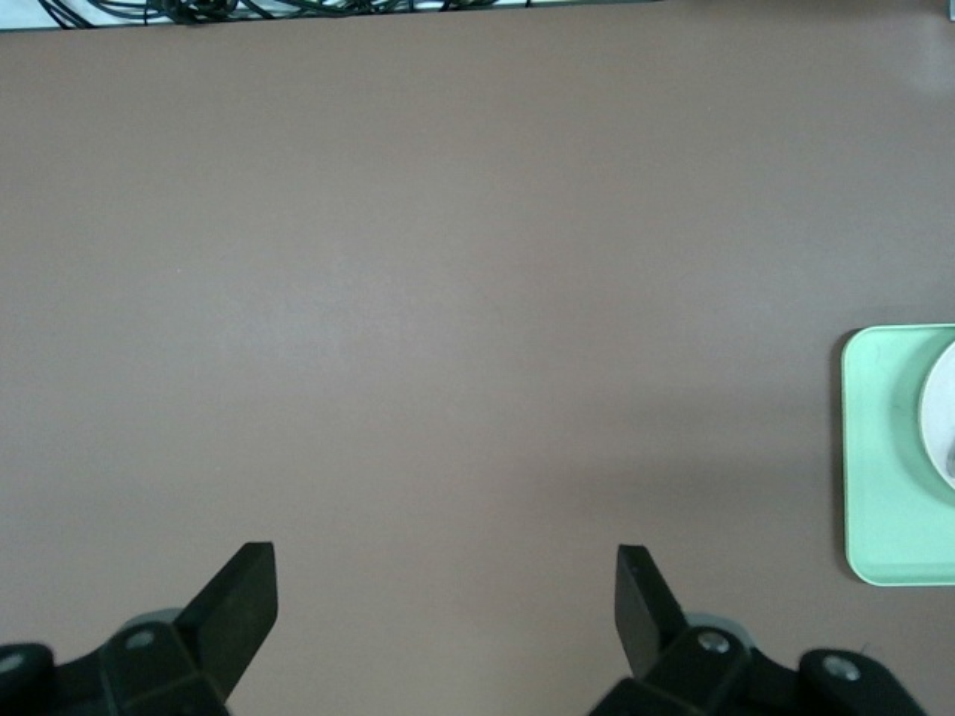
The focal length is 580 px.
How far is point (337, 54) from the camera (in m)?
0.599
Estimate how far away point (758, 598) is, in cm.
59.1
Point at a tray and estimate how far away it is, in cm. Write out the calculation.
Position in the image: (900, 506)
Opposite edges: (899, 325), (899, 585)
Apparent size = 585 - 325 = 260 px
Actual size ≈ 26.4 cm
Depth = focal length · actual size / apparent size = 580 · 26.4 / 260 = 58.9 cm
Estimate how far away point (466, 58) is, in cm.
59.4
